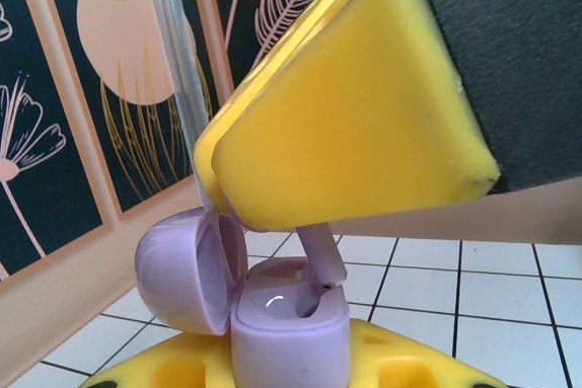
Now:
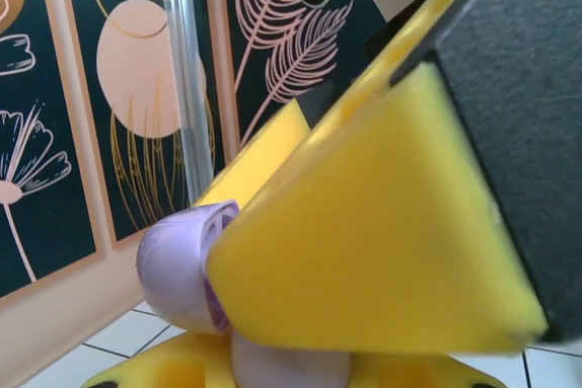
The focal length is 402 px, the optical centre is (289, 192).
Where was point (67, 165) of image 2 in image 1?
[61, 138]
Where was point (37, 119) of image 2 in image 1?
[23, 91]
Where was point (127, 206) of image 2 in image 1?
[128, 176]
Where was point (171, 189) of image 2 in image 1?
[172, 157]
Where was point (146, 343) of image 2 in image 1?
hidden
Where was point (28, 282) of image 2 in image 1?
[38, 257]
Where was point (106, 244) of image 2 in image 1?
[112, 216]
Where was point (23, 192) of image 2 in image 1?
[20, 168]
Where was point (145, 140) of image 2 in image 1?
[139, 108]
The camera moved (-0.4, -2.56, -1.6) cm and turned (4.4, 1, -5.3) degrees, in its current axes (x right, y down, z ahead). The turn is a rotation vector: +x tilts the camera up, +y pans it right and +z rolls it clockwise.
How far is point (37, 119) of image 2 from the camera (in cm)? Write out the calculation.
In image 1: (23, 91)
Lens distortion: small
Without the rotation = (23, 91) rotated by (-4.4, -1, 5.3) degrees = (27, 98)
Parallax in y = 98 − 119 = -21 px
Pixels from centre = 98 − 192 = -94 px
Depth = (focal length × move down − pixels from centre × move ahead) ÷ parallax = (402 × (-2.56) − (-94) × (-1.6)) ÷ (-21) = (-1029.12 − 150.4) ÷ (-21) = -1179.52 ÷ (-21) = 56.2 cm
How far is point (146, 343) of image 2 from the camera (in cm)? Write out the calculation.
In image 1: hidden, so can't triangulate
Estimated depth ≈ 59.3 cm
